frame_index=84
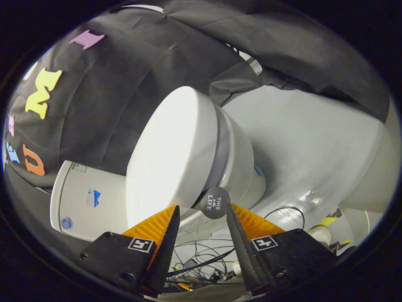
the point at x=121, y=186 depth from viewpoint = 46.9 centimetres.
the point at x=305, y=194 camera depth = 31.8 centimetres.
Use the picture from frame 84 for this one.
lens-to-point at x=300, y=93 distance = 45.6 centimetres.
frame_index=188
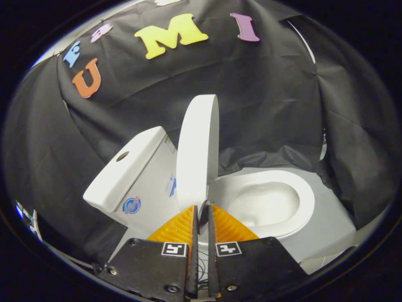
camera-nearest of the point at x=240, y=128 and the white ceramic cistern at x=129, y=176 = The white ceramic cistern at x=129, y=176.
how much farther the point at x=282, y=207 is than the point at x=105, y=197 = 22.9 centimetres.
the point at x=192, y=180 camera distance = 14.3 centimetres.
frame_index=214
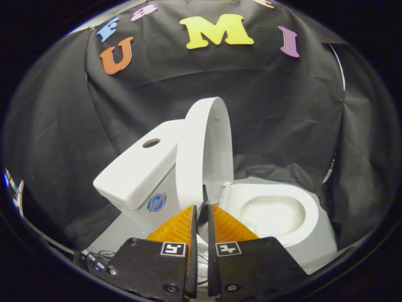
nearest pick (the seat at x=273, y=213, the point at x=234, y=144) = The seat at x=273, y=213.
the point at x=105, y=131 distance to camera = 103.0 centimetres.
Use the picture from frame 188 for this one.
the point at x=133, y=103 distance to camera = 85.4 centimetres.
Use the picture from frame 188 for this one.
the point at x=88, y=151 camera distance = 96.5 centimetres.
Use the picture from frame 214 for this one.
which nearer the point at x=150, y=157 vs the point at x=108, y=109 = The point at x=150, y=157.
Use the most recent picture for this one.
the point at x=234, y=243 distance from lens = 6.6 centimetres.
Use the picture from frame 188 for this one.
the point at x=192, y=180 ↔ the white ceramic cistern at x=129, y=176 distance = 21.7 centimetres.
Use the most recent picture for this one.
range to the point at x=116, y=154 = 118.3 centimetres.
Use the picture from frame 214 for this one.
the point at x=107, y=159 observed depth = 107.7 centimetres.
